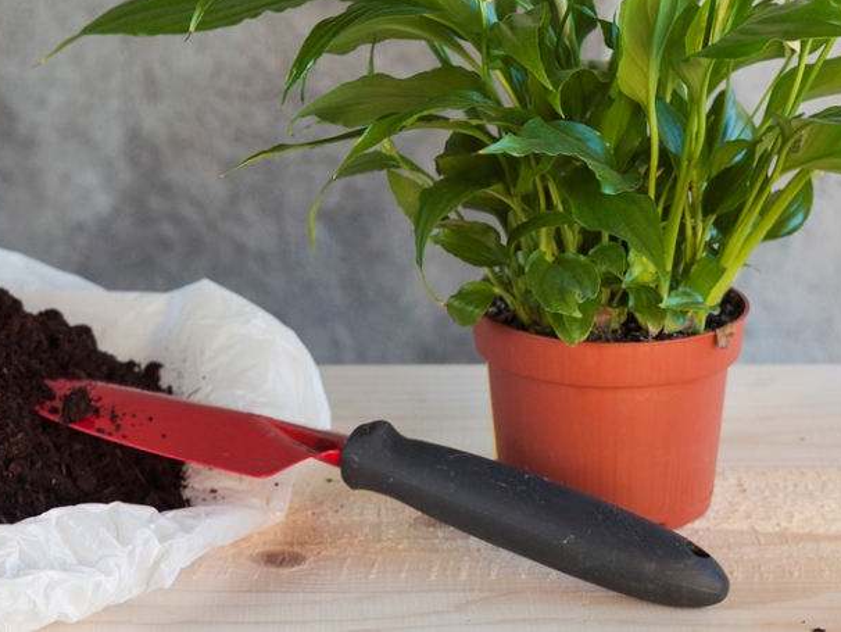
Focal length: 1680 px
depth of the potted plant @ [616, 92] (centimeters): 70.7
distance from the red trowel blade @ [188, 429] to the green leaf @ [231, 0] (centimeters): 19.3
